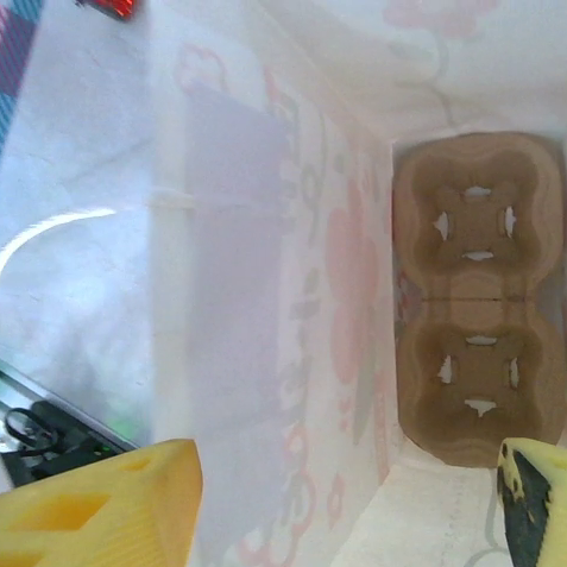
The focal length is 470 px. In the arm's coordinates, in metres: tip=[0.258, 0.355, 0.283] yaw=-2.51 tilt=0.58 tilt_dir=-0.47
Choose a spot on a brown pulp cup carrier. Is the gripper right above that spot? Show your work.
Brown pulp cup carrier: at (482, 371)
Where the gripper would land: (446, 352)
Error right in the image ≈ 0.024 m
Error up in the image ≈ -0.014 m
Image right, in the arm's axes = (cos(yaw), sin(yaw)) = (cos(-2.51), sin(-2.51)) = (-0.807, -0.590)
Image up, in the arm's axes = (-sin(yaw), cos(yaw)) = (0.590, -0.807)
Move = error right × image right + error up × image up = 0.024 × (-0.807, -0.590) + (-0.014) × (0.590, -0.807) = (-0.028, -0.003) m
Goal = tip + move = (0.258, 0.355) + (-0.028, -0.003) = (0.230, 0.352) m
Length of the move = √((-0.028)² + (-0.003)²) = 0.028 m
Lined up (within 0.02 m)? 0.028 ≥ 0.02, so no
